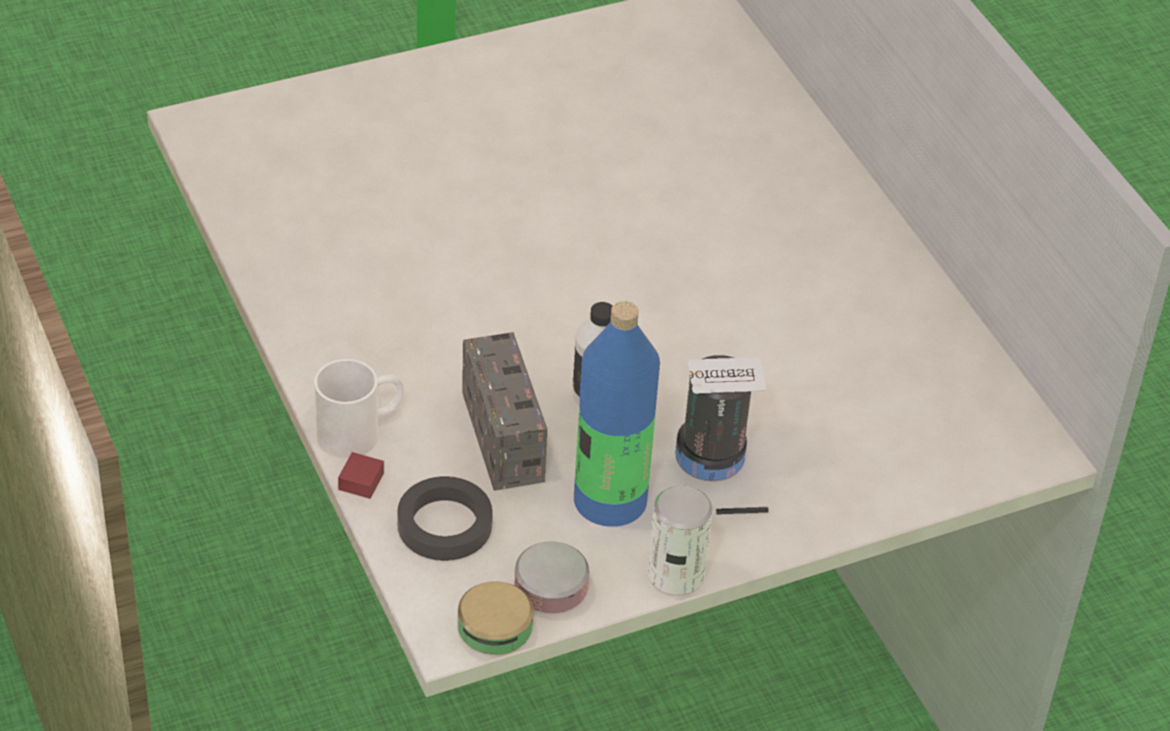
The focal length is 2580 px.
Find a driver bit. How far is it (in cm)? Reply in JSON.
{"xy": [741, 510], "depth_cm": 304.9}
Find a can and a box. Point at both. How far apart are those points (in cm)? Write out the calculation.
Can: at (716, 421), depth ≈ 301.5 cm
Box: at (504, 411), depth ≈ 302.5 cm
Gap in the image plane ≈ 24.9 cm
Depth gap = 302.5 - 301.5 = 1.0 cm
Straight-line distance = √(gap in the image plane² + depth gap²) = √(24.9² + 1.0²) = 24.9 cm
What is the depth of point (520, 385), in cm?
305.7
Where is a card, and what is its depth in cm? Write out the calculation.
Pixel: (727, 375)
Edges: (690, 376), (762, 374)
Size in pixels = √((762 - 690)² + (376 - 374)²) = 72 px
True size ≈ 8.5 cm
Distance from the camera = focal length · true size / size in pixels = 2580 · 8.5 / 72 = 304.6 cm
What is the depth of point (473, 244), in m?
3.365
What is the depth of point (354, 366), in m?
3.077
